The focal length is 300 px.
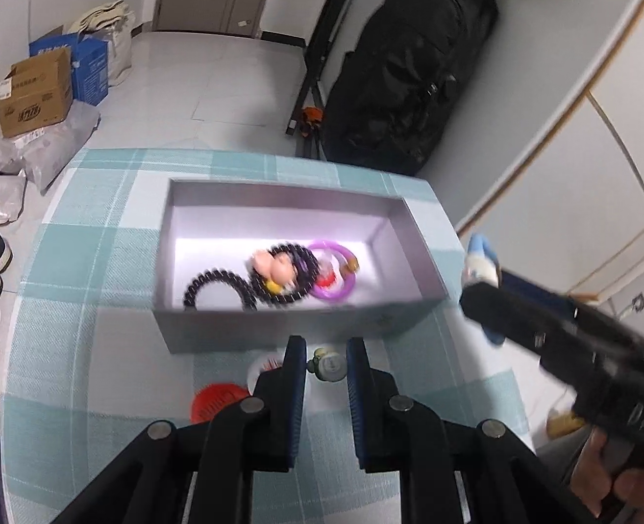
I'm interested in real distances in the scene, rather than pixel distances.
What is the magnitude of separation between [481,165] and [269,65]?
5.286 ft

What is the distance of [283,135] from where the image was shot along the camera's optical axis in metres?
1.100

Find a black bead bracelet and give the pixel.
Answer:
[220, 288]

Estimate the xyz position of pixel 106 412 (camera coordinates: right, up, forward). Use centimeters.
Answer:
(-13.2, -9.1, 13.2)

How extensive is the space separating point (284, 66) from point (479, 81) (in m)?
1.569

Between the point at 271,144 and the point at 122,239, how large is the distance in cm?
93.3

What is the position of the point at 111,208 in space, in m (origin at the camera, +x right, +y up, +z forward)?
(-0.183, 0.048, 0.214)

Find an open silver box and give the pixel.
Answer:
(284, 330)

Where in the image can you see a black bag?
(402, 75)

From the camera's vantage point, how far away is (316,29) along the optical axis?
1.686m

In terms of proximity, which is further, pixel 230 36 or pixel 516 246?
pixel 230 36

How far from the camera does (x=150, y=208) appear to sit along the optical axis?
22.9 cm

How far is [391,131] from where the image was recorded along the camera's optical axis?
0.453m

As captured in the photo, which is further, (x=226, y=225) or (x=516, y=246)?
(x=516, y=246)

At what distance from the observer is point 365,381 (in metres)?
0.089

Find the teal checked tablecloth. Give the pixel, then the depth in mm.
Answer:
[93,291], 171 mm

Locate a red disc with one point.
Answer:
(216, 402)

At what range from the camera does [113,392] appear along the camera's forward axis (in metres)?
0.142

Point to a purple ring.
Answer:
(331, 276)

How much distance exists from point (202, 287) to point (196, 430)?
0.144 m

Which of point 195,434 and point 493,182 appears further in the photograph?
point 493,182

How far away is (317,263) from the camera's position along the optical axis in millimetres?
227

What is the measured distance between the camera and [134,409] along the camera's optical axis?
14.1 cm
